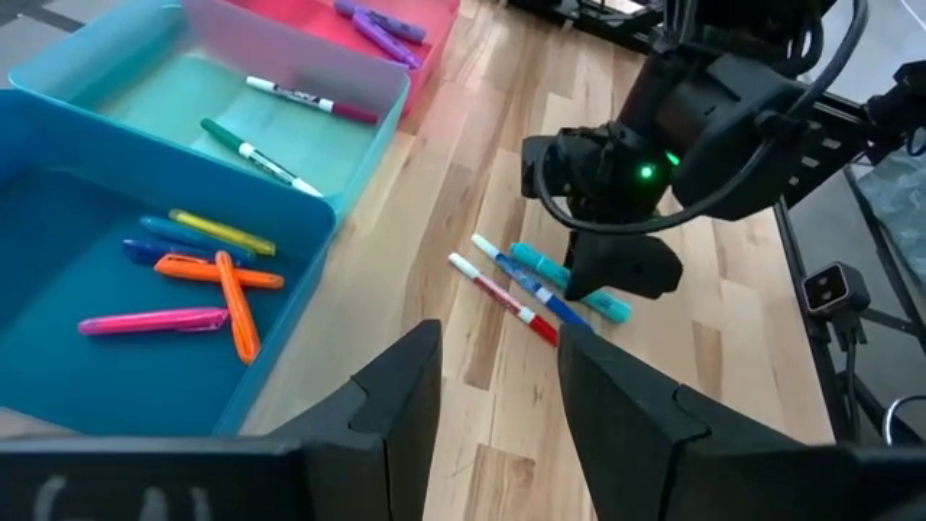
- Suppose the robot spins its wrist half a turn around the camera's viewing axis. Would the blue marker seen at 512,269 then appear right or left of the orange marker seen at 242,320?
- left
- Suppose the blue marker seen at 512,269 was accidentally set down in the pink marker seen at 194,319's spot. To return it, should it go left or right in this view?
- right
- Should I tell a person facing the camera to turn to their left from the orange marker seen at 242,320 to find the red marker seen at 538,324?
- yes
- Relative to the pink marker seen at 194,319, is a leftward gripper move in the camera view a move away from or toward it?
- toward
